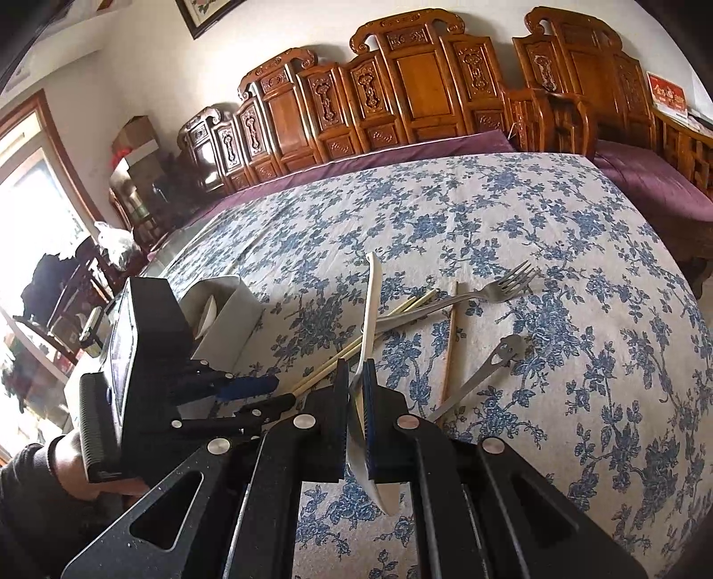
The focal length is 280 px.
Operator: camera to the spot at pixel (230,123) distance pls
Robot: Roughly 50.3 inches.
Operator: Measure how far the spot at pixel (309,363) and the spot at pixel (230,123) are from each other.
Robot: Straight line: 65.9 inches.
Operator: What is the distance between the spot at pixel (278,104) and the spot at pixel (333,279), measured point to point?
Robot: My estimate is 52.3 inches.
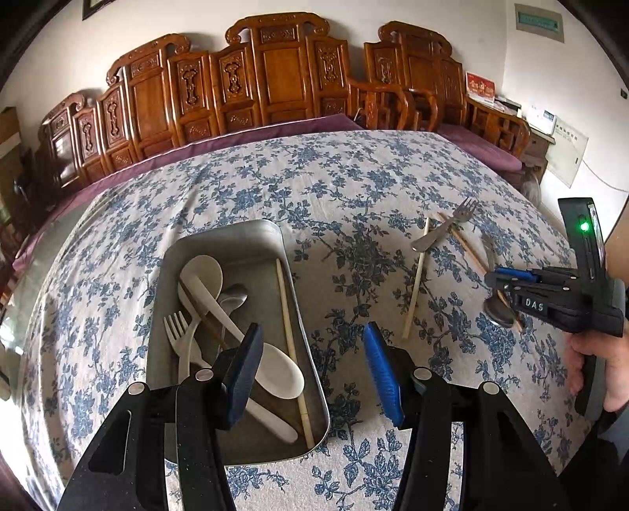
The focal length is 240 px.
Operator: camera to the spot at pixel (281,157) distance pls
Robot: Roughly 18.4 inches.
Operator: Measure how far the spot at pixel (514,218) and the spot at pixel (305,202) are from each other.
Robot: Straight line: 14.9 inches.
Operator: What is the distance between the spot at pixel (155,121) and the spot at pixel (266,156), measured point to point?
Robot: My estimate is 38.2 inches.
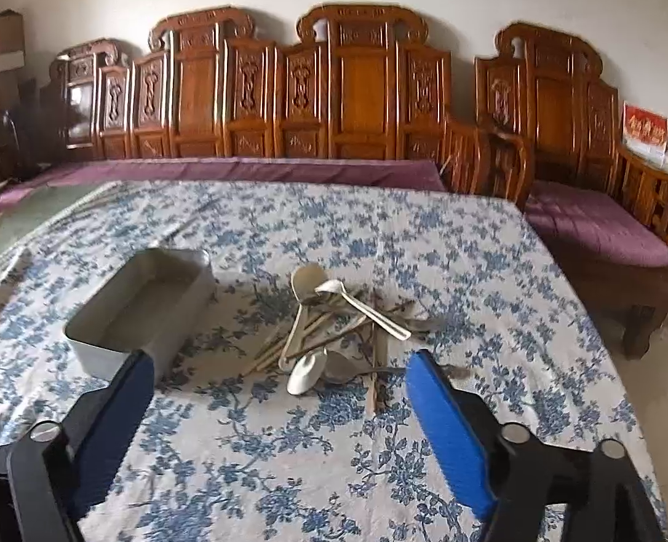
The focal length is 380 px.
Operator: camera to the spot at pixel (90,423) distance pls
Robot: Roughly 2.8 inches.
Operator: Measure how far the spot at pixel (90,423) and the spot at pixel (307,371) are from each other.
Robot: Straight line: 12.1 inches.
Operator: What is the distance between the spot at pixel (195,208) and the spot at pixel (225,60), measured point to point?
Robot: My estimate is 38.4 inches.
